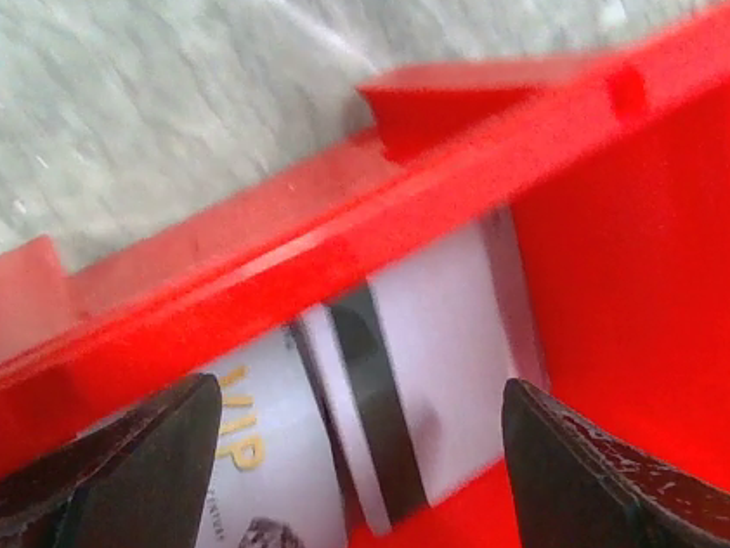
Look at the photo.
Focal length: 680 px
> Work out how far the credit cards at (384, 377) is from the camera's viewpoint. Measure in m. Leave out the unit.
0.170
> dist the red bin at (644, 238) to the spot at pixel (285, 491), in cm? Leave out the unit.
10.3
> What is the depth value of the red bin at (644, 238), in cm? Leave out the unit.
14.6
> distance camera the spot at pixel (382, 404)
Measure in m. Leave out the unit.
0.172
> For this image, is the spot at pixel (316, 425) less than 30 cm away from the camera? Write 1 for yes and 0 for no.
1
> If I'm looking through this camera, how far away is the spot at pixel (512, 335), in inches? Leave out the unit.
7.5
